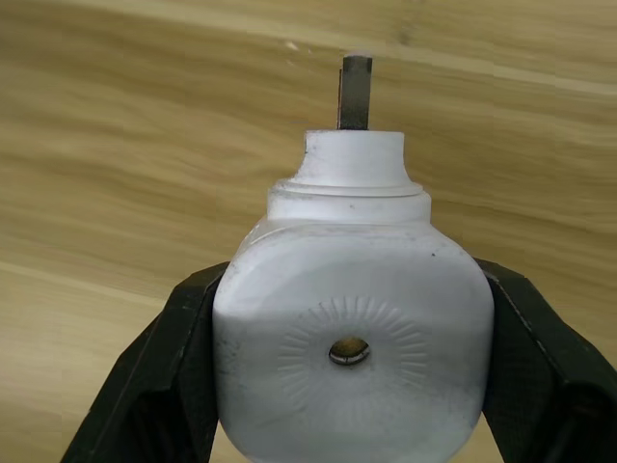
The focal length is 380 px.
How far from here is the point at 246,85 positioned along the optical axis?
160mm

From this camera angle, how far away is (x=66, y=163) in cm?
16.3

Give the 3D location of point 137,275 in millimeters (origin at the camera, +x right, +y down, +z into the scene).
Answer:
(-73, 20, 160)

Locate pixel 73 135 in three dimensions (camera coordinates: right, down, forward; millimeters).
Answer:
(-103, -41, 163)

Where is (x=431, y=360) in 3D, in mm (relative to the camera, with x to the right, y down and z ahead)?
(24, 25, 73)

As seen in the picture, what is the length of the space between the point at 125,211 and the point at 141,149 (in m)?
0.03

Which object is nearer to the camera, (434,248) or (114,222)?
(434,248)

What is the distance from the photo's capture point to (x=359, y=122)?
84mm

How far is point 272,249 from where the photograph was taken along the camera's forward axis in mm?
70

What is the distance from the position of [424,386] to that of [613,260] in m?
0.13

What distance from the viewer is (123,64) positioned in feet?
0.53

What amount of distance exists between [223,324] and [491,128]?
0.14 m

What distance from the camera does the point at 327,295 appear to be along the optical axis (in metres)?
0.07

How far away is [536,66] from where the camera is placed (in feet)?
0.52

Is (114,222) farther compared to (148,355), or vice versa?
(114,222)

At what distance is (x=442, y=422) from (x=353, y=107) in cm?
6.9

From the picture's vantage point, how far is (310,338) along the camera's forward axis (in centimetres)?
7.2

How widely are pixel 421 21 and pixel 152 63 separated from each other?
0.12 m

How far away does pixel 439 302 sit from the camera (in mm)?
71

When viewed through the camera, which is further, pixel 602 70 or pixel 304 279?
pixel 602 70
